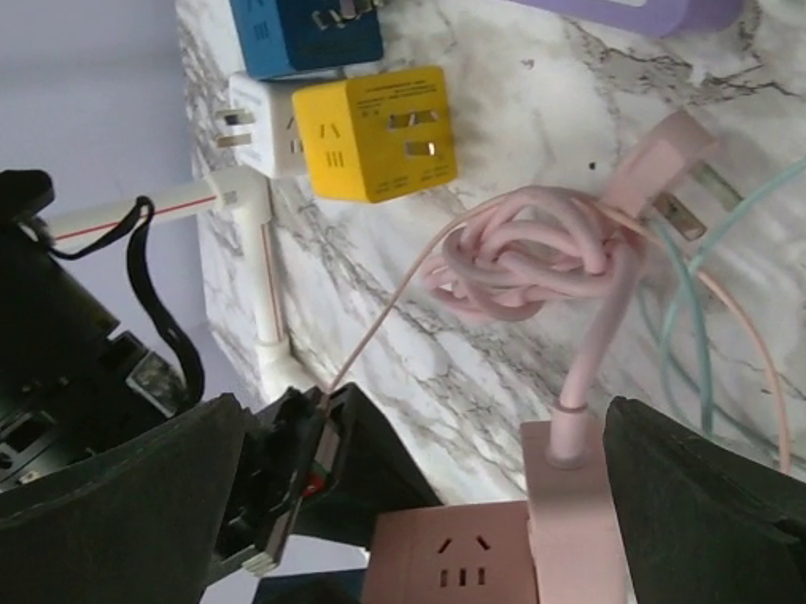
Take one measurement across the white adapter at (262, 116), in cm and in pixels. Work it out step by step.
True size ≈ 5.7 cm
Endpoints: (259, 171), (264, 81)
Size in pixels = √((264 - 259)² + (171 - 81)²) = 90 px
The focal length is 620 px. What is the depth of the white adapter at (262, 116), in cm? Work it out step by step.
Distance = focal length · true size / size in pixels = 620 · 5.7 / 90 = 39.3 cm
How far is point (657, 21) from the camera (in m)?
0.193
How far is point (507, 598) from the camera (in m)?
0.196
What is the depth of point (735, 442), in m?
0.264
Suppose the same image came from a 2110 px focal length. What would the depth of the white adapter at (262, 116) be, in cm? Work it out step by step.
Distance = focal length · true size / size in pixels = 2110 · 5.7 / 90 = 133.6 cm
